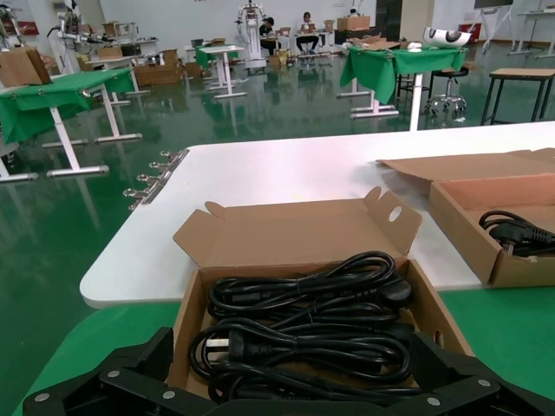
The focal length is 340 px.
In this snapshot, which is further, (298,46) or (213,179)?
(298,46)

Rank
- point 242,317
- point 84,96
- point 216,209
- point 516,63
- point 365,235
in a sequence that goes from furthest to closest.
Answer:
point 516,63 > point 84,96 > point 216,209 > point 365,235 > point 242,317

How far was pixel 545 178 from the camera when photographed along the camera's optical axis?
50.3cm

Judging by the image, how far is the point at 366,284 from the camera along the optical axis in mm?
340

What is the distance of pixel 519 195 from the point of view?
1.688 ft

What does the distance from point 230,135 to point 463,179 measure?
3005 millimetres

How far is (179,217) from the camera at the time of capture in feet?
1.908

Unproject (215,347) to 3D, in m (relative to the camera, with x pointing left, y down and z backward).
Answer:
(0.054, 0.130, -0.309)

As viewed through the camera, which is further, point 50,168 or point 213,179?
point 50,168

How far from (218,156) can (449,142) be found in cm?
54.7

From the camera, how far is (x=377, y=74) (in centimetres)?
253.4

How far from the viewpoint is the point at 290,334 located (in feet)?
1.080

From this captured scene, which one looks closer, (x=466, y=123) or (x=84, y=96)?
(x=84, y=96)

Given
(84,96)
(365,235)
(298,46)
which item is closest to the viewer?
(365,235)

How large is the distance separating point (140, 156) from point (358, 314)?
10.214 feet

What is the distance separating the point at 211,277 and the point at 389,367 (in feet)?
0.671

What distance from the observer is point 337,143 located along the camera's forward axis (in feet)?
2.758

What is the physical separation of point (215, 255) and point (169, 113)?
435.8 centimetres

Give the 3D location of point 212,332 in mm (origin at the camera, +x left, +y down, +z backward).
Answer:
(59, 120, -320)

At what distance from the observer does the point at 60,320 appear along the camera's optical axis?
4.608 ft

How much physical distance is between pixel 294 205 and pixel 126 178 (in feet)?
8.004

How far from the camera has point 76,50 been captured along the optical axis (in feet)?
15.169

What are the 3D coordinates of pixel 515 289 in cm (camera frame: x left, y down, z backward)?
(-26.9, 9.4, -37.6)
